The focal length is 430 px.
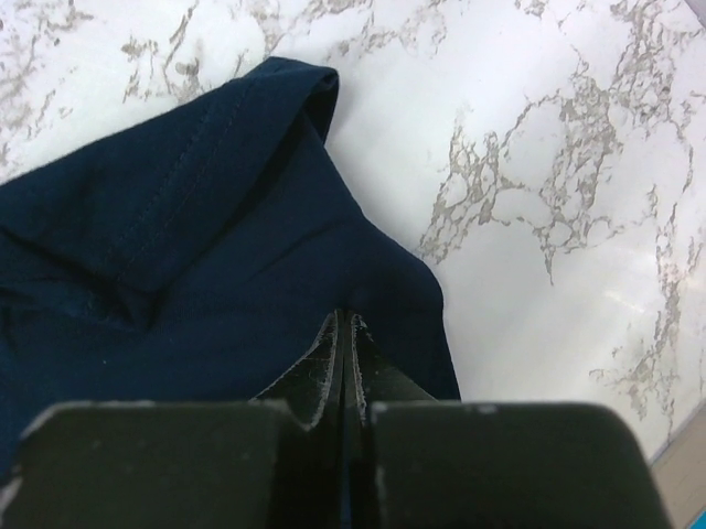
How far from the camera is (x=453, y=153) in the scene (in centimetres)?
15.4

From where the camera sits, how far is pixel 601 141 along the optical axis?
0.16 metres

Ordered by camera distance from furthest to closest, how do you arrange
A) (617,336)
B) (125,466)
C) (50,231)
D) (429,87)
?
(617,336) → (429,87) → (50,231) → (125,466)

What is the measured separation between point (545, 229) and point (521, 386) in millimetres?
61

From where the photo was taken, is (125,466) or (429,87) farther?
(429,87)

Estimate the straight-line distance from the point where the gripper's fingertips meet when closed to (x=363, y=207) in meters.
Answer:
0.04

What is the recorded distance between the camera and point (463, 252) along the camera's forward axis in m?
0.16

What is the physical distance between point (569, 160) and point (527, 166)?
0.056 feet

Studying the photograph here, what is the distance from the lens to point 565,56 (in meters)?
0.16

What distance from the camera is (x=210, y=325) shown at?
141mm

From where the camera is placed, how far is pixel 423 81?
150mm

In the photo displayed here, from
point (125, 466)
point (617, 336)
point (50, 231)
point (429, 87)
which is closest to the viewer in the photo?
point (125, 466)

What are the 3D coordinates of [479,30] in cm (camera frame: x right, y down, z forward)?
(4.5, -8.3, 15.1)

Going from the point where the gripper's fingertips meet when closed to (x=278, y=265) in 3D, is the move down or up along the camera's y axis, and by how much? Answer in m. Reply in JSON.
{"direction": "up", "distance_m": 0.021}

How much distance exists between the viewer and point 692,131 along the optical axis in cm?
16.6

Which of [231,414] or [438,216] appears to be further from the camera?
[438,216]

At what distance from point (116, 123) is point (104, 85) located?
0.040 ft

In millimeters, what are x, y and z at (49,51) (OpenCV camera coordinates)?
(-94, -67, 133)

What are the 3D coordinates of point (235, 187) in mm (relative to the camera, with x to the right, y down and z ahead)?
(-36, -24, 135)

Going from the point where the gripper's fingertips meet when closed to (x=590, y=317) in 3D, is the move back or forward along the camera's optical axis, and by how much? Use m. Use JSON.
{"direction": "forward", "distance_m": 0.019}

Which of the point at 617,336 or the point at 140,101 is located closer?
the point at 140,101

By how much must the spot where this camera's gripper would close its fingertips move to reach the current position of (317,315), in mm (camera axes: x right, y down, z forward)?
(-10, -4, -2)

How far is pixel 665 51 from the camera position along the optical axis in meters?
0.16

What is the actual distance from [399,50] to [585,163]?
0.08m

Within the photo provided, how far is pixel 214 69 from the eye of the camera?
0.14m

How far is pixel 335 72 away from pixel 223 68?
0.04 metres

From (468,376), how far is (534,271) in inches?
1.85
